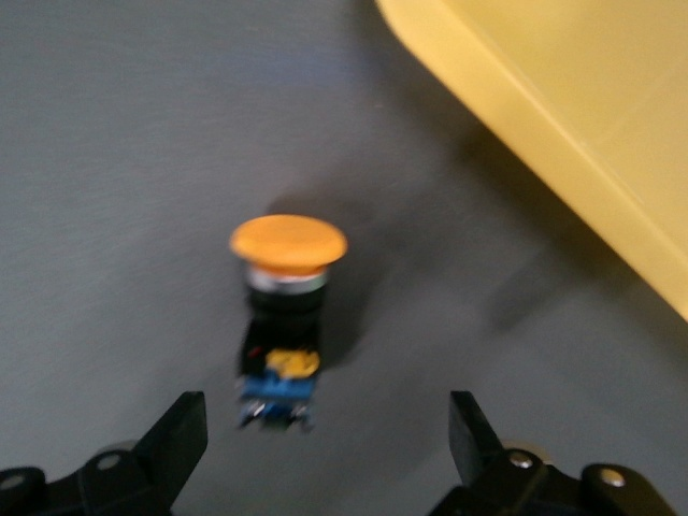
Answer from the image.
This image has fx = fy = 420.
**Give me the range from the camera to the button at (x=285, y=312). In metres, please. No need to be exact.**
0.14

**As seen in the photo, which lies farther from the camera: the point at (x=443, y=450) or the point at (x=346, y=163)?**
point at (x=443, y=450)

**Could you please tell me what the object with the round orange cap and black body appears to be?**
It appears to be a mushroom-head push button switch.

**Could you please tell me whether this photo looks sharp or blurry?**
The photo looks rather blurry.

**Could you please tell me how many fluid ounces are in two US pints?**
32 US fluid ounces

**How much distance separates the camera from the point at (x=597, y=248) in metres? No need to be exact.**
0.18

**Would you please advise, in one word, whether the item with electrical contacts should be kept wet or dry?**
Dry

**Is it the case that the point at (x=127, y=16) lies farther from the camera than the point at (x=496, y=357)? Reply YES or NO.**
NO

